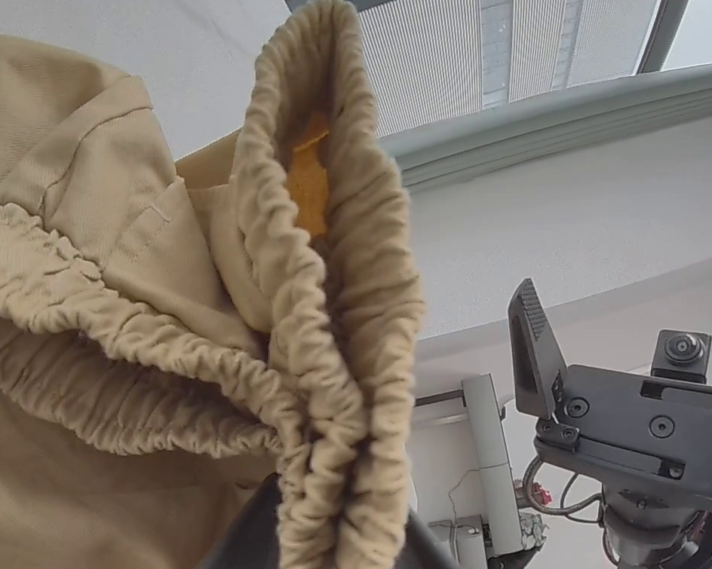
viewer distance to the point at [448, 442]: 2.342 metres.
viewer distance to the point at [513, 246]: 1.824 metres.
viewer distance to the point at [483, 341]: 2.093 metres.
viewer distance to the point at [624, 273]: 1.716 metres.
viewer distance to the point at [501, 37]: 1.287 metres.
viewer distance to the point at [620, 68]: 1.484 metres.
